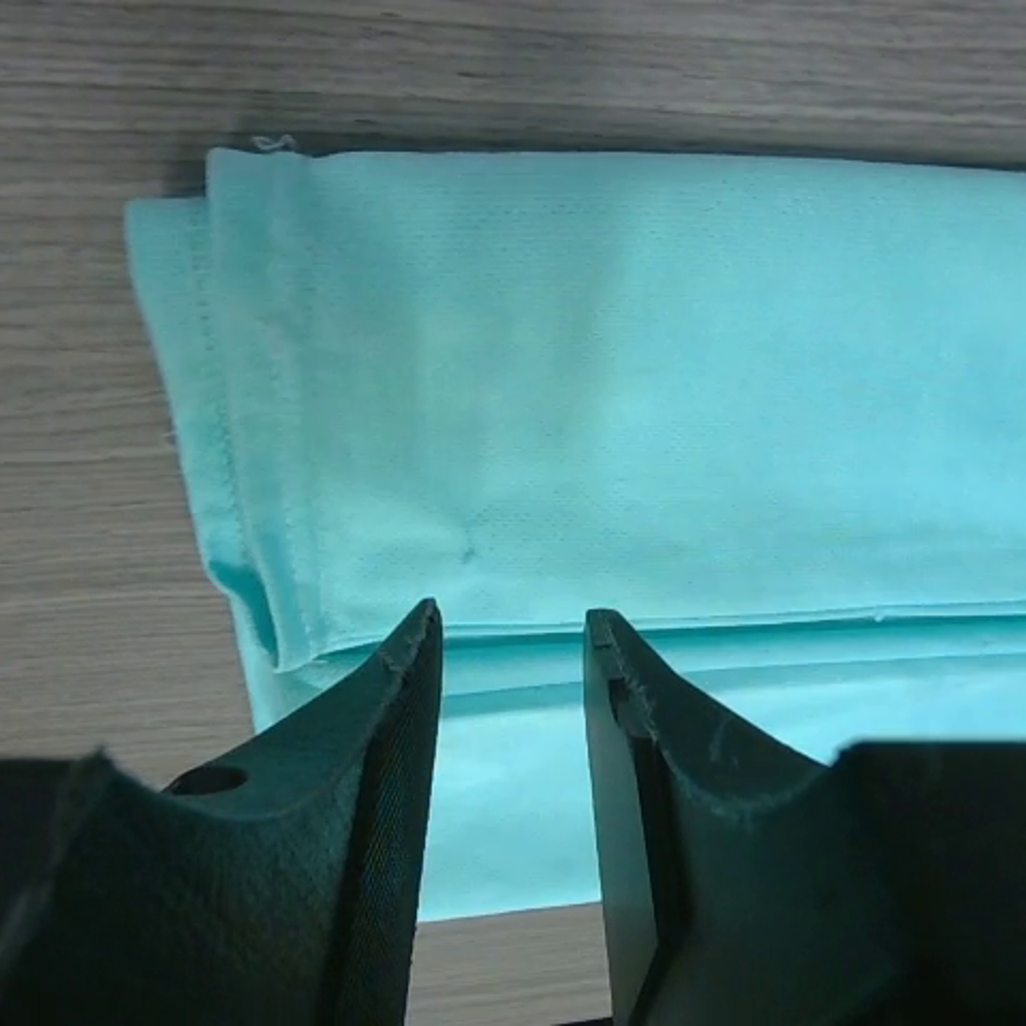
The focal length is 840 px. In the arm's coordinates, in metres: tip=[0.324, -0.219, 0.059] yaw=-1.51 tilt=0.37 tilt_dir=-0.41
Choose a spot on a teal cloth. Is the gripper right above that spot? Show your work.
Teal cloth: at (864, 426)
Spot straight below the gripper: (483, 494)
Gap right in the picture ≈ 0.088 m
Gap up in the picture ≈ 0.012 m
Picture right, in the arm's axes = (cos(yaw), sin(yaw)) = (cos(-1.51), sin(-1.51)) = (0.061, -0.998)
Picture up, in the arm's axes = (-sin(yaw), cos(yaw)) = (0.998, 0.061)
Move = gap right * picture right + gap up * picture up = 0.088 * (0.061, -0.998) + 0.012 * (0.998, 0.061) = (0.017, -0.087) m
Target = tip + move = (0.324, -0.219) + (0.017, -0.087) = (0.341, -0.306) m
Length of the move = sqrt(0.017^2 + (-0.087)^2) = 0.089 m
Lined up (within 0.02 m)? 0.089 >= 0.02, so no
